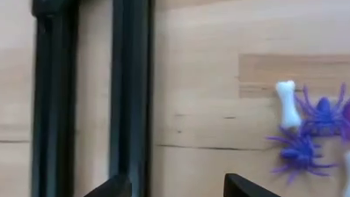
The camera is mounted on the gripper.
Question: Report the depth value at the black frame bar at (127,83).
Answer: 166 millimetres.

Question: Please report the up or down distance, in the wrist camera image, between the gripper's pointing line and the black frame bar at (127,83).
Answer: Up: 29 millimetres.

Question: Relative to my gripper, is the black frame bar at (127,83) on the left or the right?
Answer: Left.

